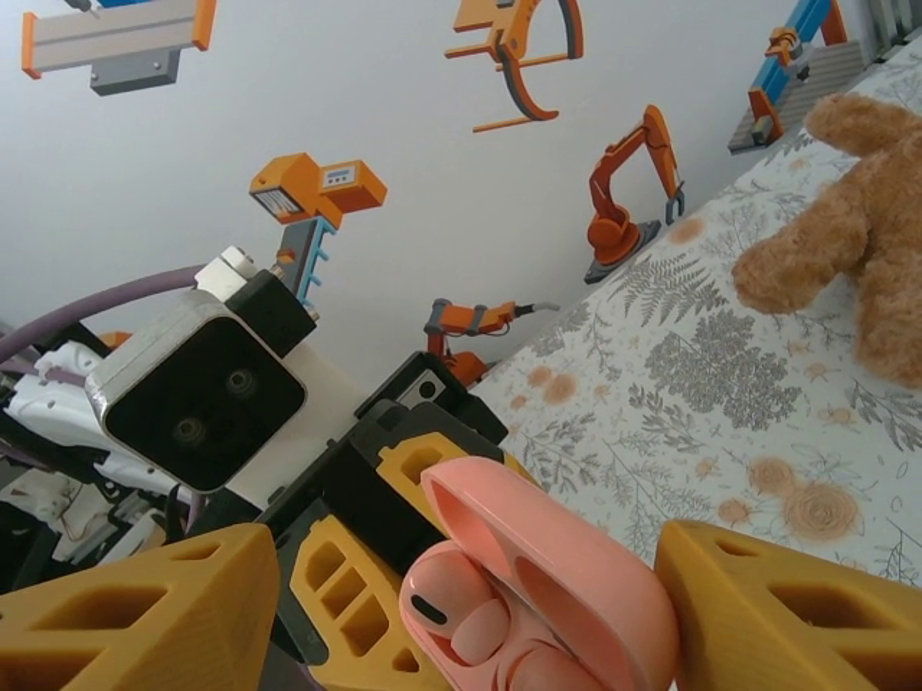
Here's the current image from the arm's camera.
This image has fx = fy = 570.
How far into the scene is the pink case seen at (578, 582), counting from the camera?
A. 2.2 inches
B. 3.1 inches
B.
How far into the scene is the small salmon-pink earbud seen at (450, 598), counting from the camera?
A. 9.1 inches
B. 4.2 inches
B.
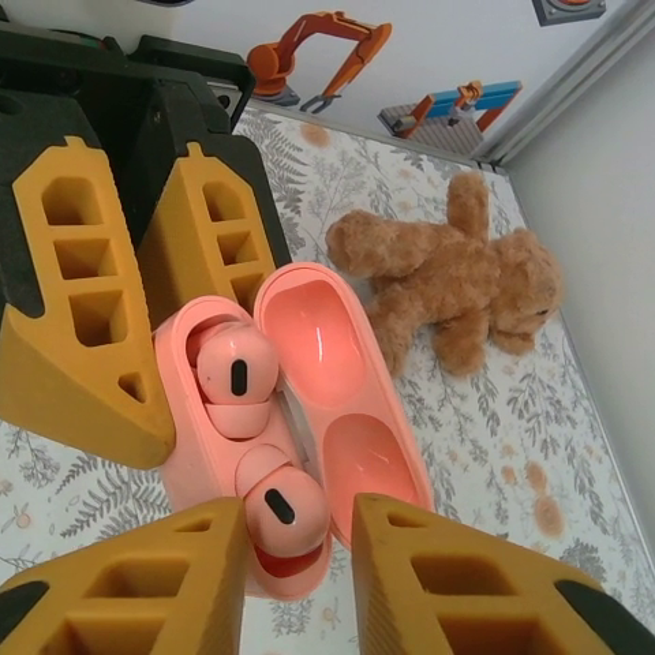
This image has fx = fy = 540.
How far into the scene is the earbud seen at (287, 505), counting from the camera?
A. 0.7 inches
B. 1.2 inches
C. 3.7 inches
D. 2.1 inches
C.
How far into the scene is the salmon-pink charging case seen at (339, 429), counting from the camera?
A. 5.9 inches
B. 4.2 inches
B.
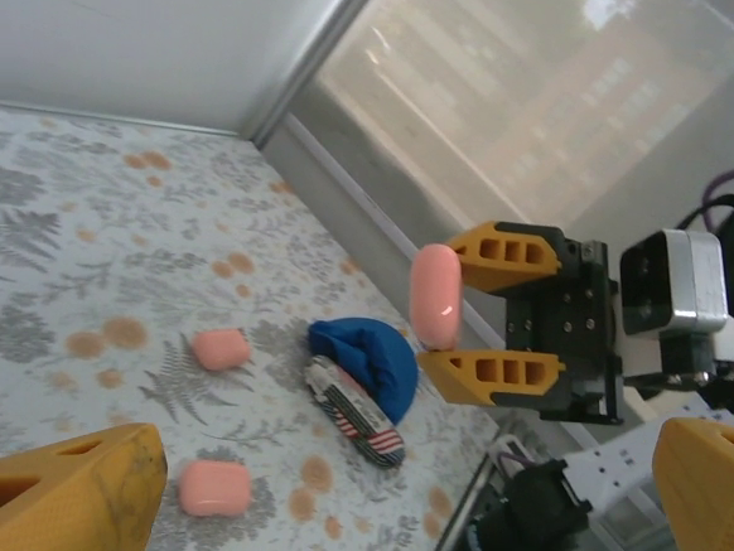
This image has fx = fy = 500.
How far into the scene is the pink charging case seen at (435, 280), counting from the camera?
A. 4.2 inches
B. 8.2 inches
B.
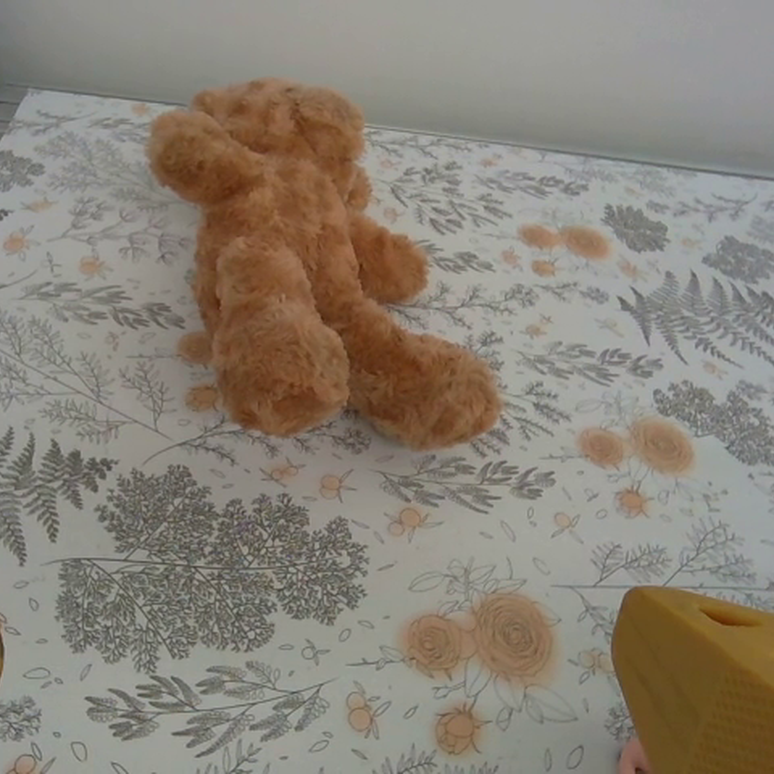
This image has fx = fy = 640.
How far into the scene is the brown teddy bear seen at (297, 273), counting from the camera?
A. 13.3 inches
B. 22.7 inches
A.
